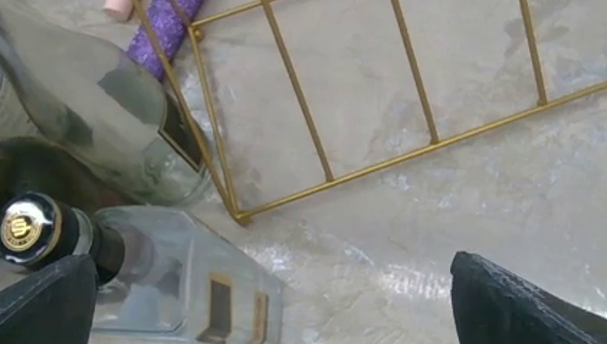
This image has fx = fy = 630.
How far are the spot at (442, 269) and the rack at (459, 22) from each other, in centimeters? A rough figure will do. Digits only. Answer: 21
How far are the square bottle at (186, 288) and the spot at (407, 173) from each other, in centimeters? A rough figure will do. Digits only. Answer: 24
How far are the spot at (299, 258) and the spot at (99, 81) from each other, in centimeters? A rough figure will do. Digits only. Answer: 21
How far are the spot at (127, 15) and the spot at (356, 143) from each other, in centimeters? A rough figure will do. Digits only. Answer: 26
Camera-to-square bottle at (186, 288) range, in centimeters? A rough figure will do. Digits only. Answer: 31
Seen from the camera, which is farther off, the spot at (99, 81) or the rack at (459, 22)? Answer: rack at (459, 22)
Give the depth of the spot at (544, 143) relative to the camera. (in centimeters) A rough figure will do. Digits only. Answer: 48
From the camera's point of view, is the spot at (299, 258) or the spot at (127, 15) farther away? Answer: spot at (127, 15)
